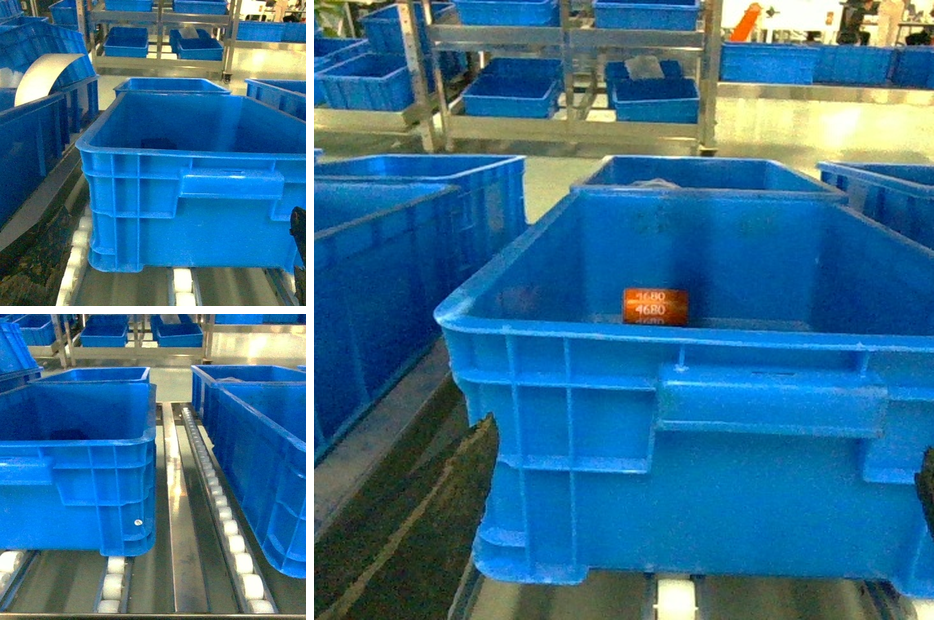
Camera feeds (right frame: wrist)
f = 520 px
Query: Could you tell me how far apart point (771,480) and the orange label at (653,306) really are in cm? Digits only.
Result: 36.1
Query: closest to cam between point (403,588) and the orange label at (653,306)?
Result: point (403,588)
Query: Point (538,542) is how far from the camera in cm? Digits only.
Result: 28.8
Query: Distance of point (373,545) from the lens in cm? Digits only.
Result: 7.0
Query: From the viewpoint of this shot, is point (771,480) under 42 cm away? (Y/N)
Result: Y
